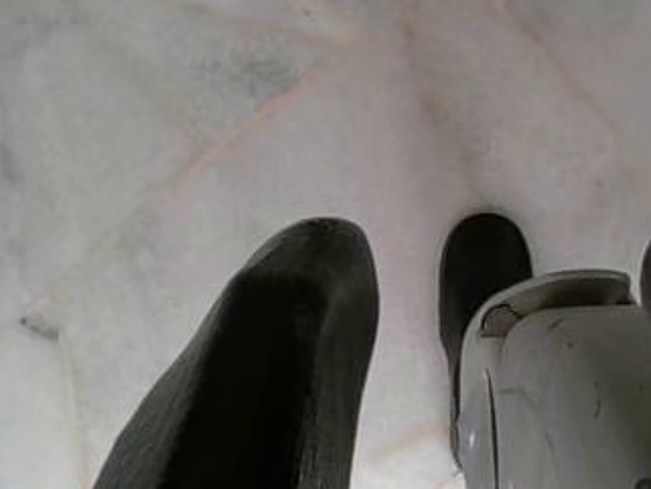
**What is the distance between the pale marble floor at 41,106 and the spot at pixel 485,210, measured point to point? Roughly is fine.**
The actual distance between the pale marble floor at 41,106 and the spot at pixel 485,210 is close to 37 centimeters.

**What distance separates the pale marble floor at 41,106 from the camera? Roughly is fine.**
The pale marble floor at 41,106 sits 70 centimeters from the camera.

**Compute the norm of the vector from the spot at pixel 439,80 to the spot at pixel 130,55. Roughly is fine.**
The Euclidean distance from the spot at pixel 439,80 to the spot at pixel 130,55 measures 25 centimeters.

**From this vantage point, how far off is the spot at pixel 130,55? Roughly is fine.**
Relative to the camera, the spot at pixel 130,55 sits at a depth of 69 centimeters.

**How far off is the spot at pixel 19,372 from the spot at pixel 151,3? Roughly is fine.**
Between the spot at pixel 151,3 and the spot at pixel 19,372, the distance is 31 centimeters.

